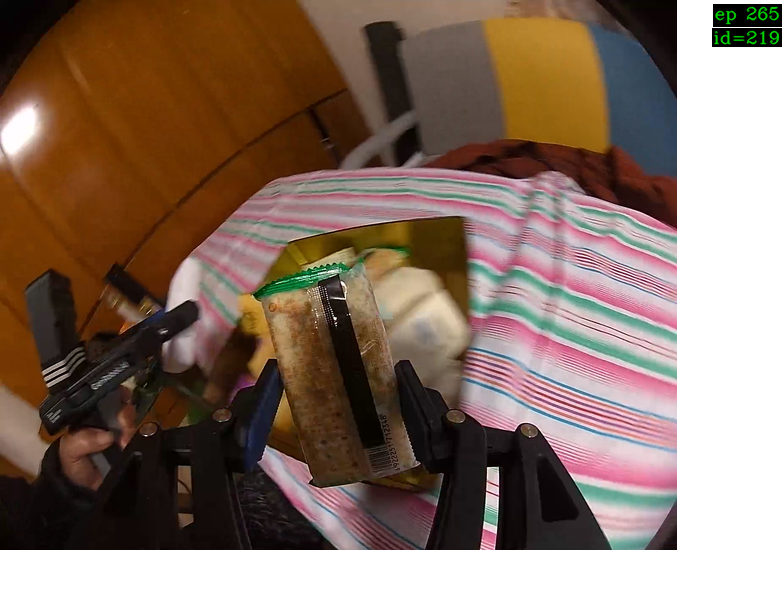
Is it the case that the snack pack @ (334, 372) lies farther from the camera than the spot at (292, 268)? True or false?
false
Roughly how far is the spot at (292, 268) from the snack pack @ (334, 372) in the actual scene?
33.1 centimetres
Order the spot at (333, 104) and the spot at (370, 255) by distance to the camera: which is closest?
The spot at (370, 255).
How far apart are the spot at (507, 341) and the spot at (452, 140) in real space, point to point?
Around 91.7 centimetres.
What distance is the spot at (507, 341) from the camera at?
It's roughly 20.1 centimetres from the lens.
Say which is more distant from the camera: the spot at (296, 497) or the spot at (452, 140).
The spot at (452, 140) lies farther out.
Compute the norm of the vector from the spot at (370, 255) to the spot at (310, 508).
It's about 30.2 centimetres.
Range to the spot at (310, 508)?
Looks like 19.0 centimetres.
